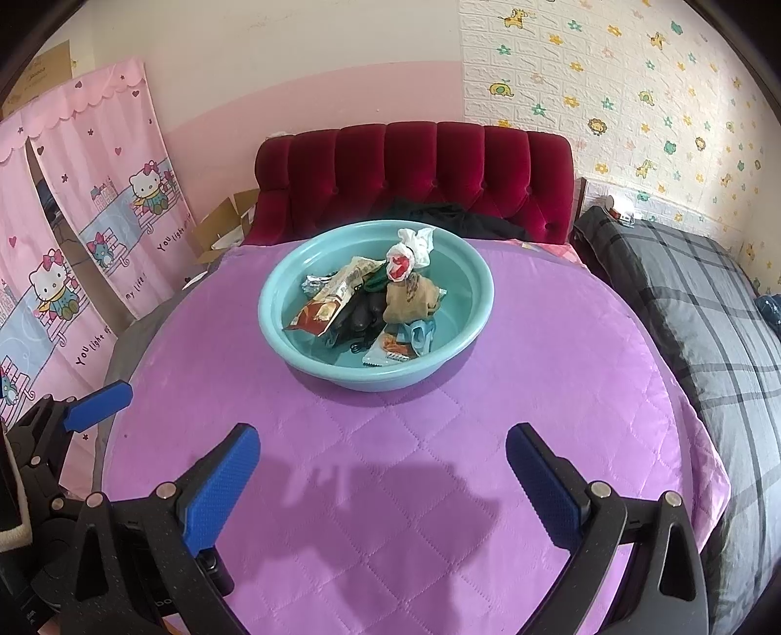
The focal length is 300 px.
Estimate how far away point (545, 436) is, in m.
0.278
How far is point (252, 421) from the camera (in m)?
0.329
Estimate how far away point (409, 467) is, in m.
0.284
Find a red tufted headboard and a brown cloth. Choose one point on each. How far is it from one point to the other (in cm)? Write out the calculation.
Red tufted headboard: pixel (321, 179), depth ≈ 98.9 cm
Brown cloth: pixel (413, 298), depth ≈ 31.6 cm
Offset across the image ≈ 61.1 cm
Depth offset = 98.9 - 31.6 = 67.3 cm
Total distance = √(offset across the image² + depth offset²) = √(61.1² + 67.3²) = 90.9 cm
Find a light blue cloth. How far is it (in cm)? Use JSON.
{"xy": [419, 333], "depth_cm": 29.8}
